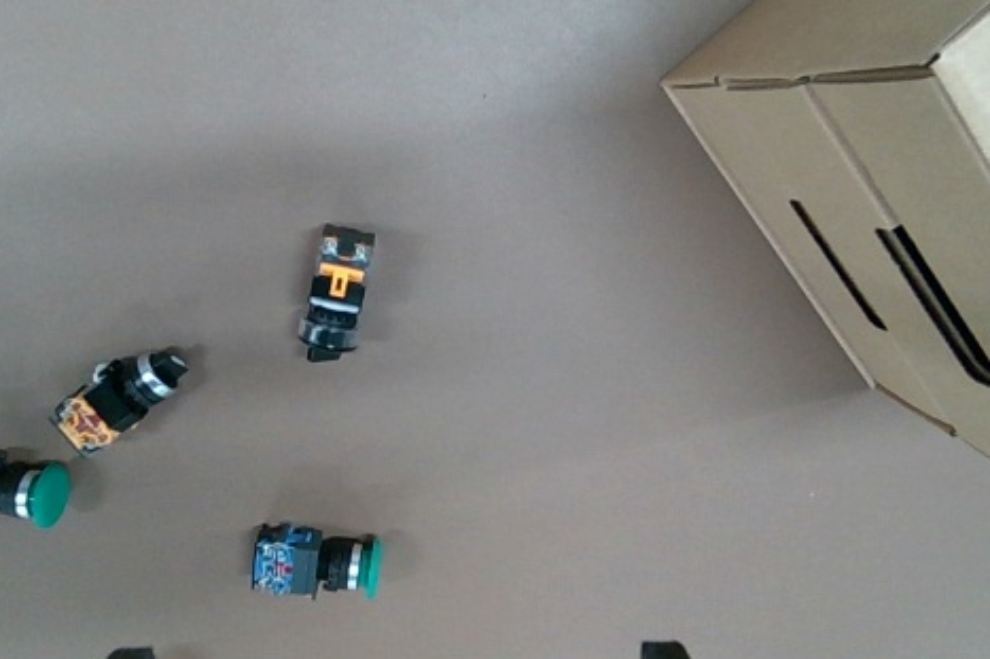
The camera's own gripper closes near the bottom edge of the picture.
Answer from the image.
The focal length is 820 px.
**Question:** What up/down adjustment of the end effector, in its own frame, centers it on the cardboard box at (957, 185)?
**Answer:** Up 103 millimetres

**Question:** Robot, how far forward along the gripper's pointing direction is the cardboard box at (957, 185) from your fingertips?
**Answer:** Approximately 105 millimetres

